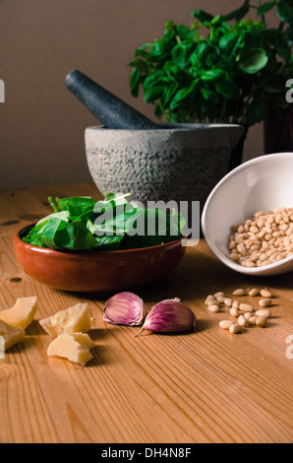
Tell me the actual length of the pile of pine nuts at pixel (241,308). In millimetres, please. No need to be exact. 45 mm
Width of the purple garlic clove at pixel (169,317) please. In millimetres, please. No need to be exact. 23 mm
I need the length of the mortar and pestle at pixel (151,149). In millimetres, please. No need to be exact. 166 mm
I'd like the distance from the camera to the pile of pine nuts at pixel (241,308). In millimetres, please. No need to be exact. 613 mm
